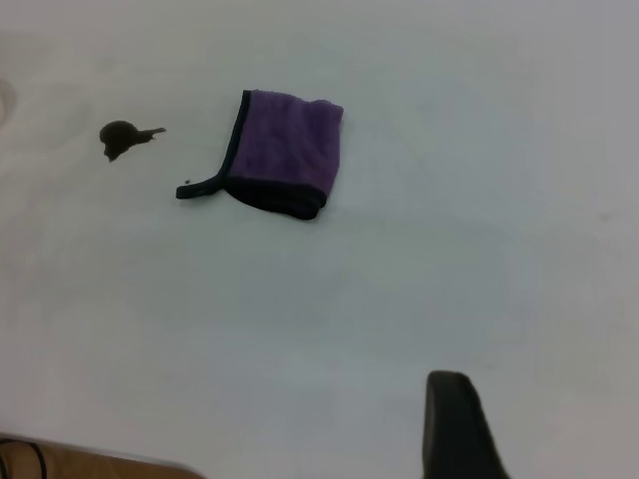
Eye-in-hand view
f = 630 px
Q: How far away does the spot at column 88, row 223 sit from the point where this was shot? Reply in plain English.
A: Estimated at 561 mm.
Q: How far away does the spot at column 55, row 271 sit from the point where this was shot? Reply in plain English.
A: Estimated at 539 mm.
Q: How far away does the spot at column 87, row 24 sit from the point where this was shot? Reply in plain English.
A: Estimated at 679 mm.
